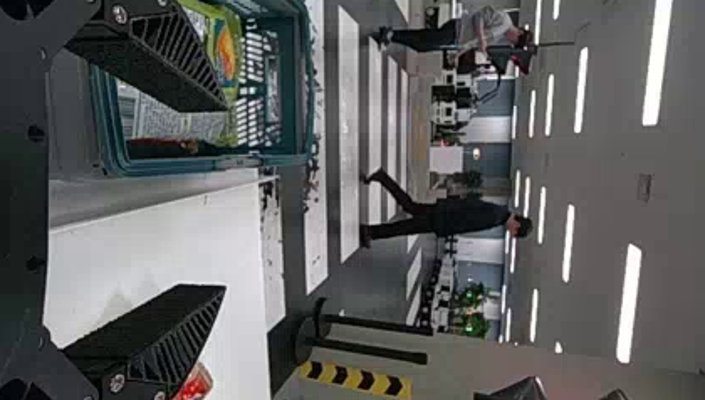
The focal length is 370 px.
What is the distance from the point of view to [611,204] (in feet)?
13.760

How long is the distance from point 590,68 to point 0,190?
254.72 inches

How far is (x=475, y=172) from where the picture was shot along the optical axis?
1336.8cm

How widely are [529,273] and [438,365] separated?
7.512 metres

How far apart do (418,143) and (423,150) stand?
42.5cm

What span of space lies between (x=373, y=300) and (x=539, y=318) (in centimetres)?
484.9

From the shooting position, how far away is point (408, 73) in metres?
6.117

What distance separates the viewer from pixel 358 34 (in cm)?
355.3

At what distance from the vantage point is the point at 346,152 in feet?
11.112

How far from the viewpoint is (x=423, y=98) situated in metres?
7.292

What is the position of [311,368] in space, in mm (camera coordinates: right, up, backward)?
(-295, -1212, -2609)

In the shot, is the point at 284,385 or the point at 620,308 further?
the point at 620,308

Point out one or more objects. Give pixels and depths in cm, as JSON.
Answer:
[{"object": "crate", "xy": [207, 163], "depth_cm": 30.8}]

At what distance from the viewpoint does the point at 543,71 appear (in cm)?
868.0

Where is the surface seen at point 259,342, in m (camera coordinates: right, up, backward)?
(-0.174, -0.265, -0.678)

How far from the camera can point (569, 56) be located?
6290mm

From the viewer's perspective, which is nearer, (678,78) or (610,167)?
(678,78)

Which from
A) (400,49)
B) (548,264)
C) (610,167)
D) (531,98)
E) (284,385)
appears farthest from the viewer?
(531,98)
